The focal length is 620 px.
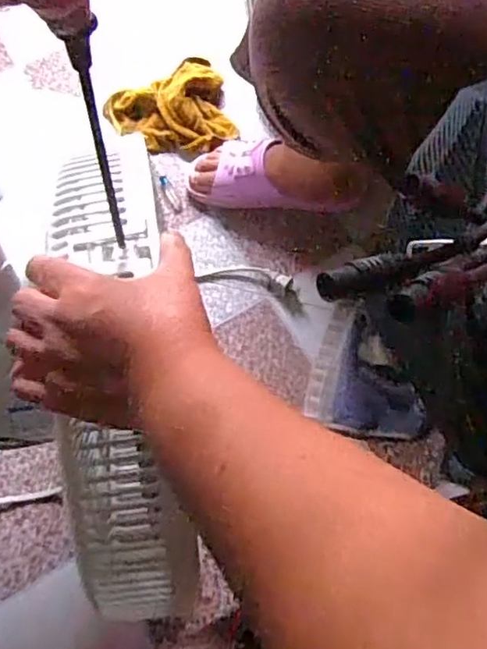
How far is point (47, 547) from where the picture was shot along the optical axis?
0.73 m

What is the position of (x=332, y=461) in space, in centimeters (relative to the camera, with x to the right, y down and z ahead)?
(3.6, 5.1, 27.1)

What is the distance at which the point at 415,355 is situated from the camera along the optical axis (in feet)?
2.51

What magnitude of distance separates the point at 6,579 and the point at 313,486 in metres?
0.57

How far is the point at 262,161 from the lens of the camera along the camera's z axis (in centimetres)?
78.8

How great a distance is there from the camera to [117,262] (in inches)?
15.64

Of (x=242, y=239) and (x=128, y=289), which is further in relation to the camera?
(x=242, y=239)

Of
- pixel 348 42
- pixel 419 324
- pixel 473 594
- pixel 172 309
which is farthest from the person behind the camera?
pixel 419 324

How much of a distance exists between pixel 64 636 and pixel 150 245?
0.47 metres

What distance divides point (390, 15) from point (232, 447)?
0.28 metres

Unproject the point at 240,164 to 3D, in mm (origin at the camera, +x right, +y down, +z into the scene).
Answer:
(-4, -213, 788)

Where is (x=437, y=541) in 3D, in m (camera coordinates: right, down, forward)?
(0.065, 0.069, 0.231)

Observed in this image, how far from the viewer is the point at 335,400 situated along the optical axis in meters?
0.76

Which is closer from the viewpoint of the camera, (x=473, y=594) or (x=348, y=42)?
(x=473, y=594)

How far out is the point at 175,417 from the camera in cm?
31.1

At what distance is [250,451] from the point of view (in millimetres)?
281

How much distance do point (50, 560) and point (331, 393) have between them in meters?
0.35

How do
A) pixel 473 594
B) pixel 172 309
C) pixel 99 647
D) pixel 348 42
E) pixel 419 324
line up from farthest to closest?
pixel 419 324
pixel 99 647
pixel 348 42
pixel 172 309
pixel 473 594

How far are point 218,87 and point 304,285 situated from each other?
0.34 metres

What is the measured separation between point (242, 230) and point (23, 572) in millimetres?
455

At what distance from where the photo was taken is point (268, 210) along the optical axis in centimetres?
83.0

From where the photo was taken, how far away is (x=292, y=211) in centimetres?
82.5
